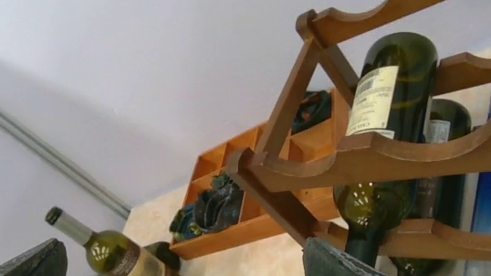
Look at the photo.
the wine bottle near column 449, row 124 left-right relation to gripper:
right
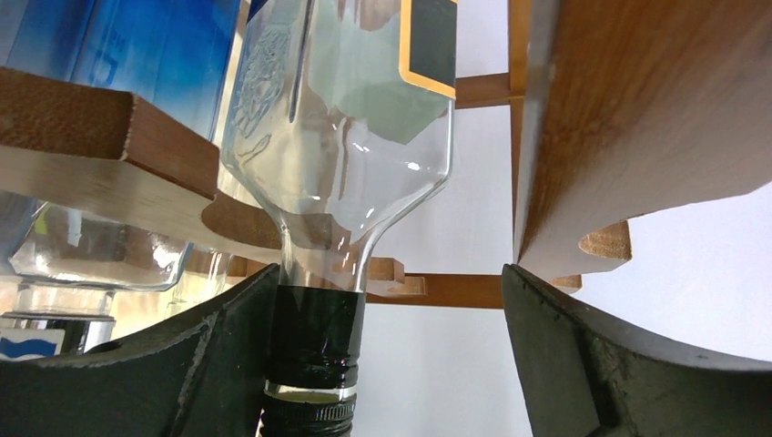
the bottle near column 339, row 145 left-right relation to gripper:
left
